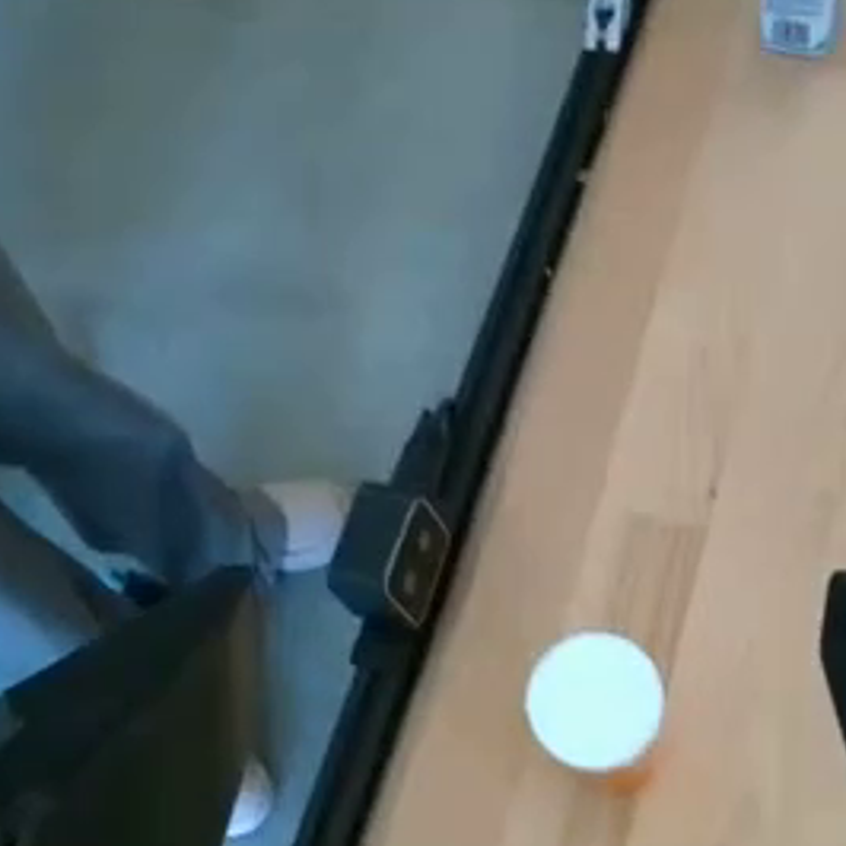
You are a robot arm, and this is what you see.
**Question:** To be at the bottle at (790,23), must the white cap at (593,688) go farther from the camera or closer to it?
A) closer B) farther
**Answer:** B

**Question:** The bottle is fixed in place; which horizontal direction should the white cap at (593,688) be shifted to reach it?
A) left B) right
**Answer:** B

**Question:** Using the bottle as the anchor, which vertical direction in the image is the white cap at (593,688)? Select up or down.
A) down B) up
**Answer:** A

